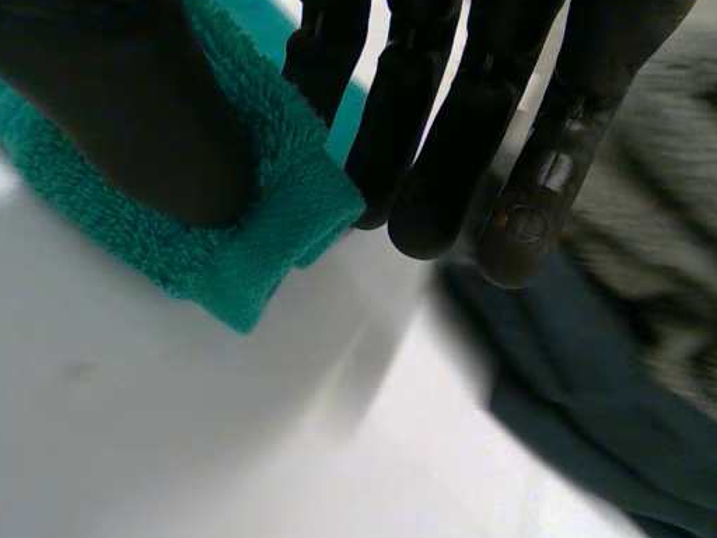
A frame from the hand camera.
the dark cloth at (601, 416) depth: 18.9 cm.
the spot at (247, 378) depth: 14.3 cm.
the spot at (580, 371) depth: 18.5 cm.
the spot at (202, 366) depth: 13.7 cm.
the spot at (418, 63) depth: 12.9 cm.
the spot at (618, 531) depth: 21.4 cm.
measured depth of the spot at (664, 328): 21.3 cm.
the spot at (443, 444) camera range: 17.8 cm.
